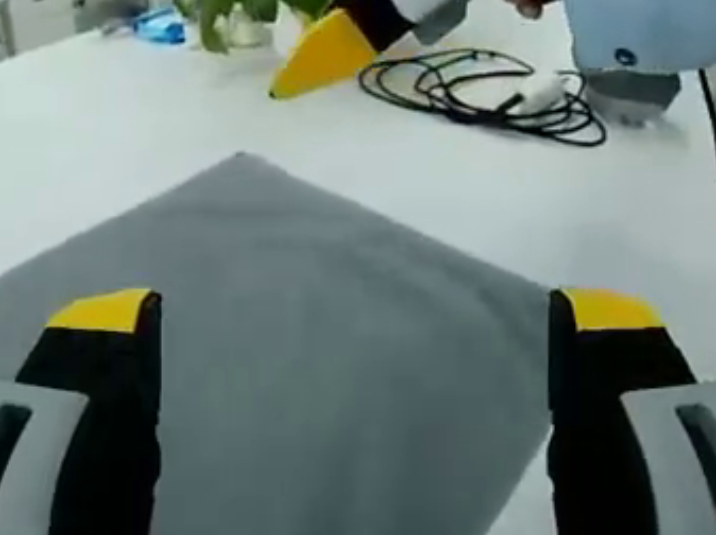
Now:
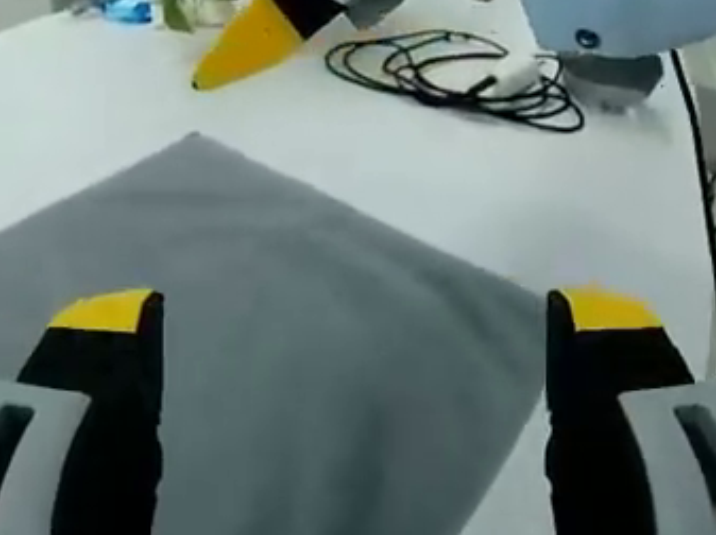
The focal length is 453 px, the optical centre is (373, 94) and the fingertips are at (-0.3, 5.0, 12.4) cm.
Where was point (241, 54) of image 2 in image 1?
[311, 69]
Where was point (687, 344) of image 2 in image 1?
[691, 346]
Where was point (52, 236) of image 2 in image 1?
[106, 252]
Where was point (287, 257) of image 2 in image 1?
[336, 271]
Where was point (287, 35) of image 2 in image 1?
[364, 51]
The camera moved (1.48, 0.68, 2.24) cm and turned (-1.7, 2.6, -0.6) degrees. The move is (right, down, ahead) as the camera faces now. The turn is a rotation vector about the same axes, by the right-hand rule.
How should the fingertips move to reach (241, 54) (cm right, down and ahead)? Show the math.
Same point in image 1: (311, 69)
Lens distortion: too large to triangulate
Depth ~ 17.2 cm
Right of the camera ~ -5.2 cm
Down from the camera ~ -1.6 cm
From the fingertips = (right, down, depth) - fingertips = (-5.2, -1.6, 17.2) - (-0.3, 5.0, 12.4) = (-4.9, -6.6, 4.8) cm
Between the fingers? no
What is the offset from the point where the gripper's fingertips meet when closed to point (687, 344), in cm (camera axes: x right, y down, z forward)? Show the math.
Same point in image 1: (691, 346)
Lens distortion: too large to triangulate
Depth ~ 18.7 cm
Right of the camera ~ 18.6 cm
Down from the camera ~ 14.8 cm
From the fingertips = (right, down, depth) - fingertips = (18.6, 14.8, 18.7) - (-0.3, 5.0, 12.4) = (18.9, 9.8, 6.3) cm
Between the fingers? no
